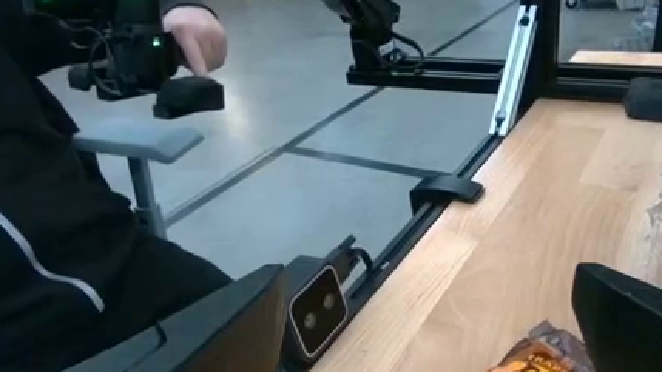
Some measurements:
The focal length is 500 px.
Prompt: Find how much deeper the spot at <307, 30> is than the spot at <366, 145> in this image.
Response: In this image, the spot at <307, 30> is behind the spot at <366, 145> by roughly 2.23 metres.

Prompt: How far from the camera would you say the spot at <310, 312> is?
Response: Seen from the camera, the spot at <310, 312> lies at a depth of 0.29 metres.

Prompt: Give me the range from the camera to the spot at <483, 198>.
Response: The distance between the lens and the spot at <483, 198> is 0.42 metres.

Prompt: Quick one: depth of the spot at <286, 87>?
Response: The range from the camera to the spot at <286, 87> is 3.46 metres.

Prompt: Give me the range from the camera to the spot at <141, 17>.
Response: In camera coordinates, the spot at <141, 17> has a depth of 0.44 metres.

Prompt: How far away from the viewer does the spot at <275, 186> sit?
Response: The camera sees the spot at <275, 186> at a depth of 2.27 metres.

Prompt: Compute the norm of the vector from the spot at <310, 312> to the spot at <275, 186>.
Response: distance from the spot at <310, 312> to the spot at <275, 186> is roughly 2.00 metres

Prompt: Say how far the spot at <483, 198> is from the spot at <366, 145>.
Response: Between the spot at <483, 198> and the spot at <366, 145>, the distance is 2.03 metres.

